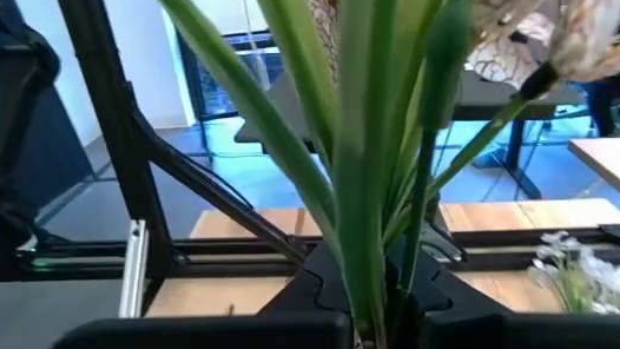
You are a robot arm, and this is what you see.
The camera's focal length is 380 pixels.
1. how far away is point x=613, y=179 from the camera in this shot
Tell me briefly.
Point x=613, y=179 has a depth from the camera of 0.775 m.
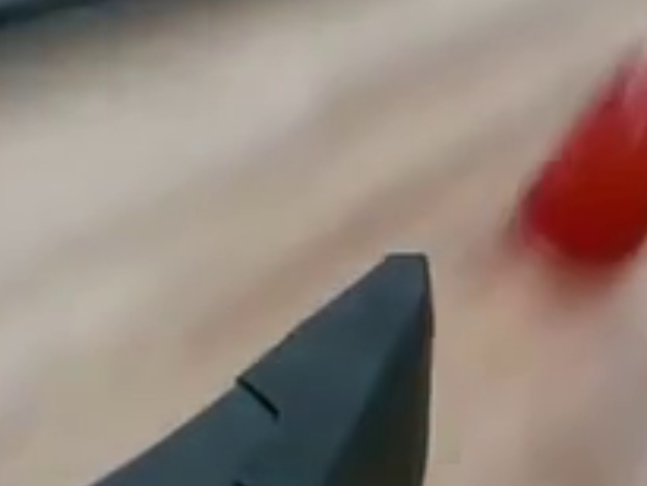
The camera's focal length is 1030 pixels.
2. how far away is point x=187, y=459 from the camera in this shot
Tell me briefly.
Point x=187, y=459 has a depth from the camera of 0.067 m.
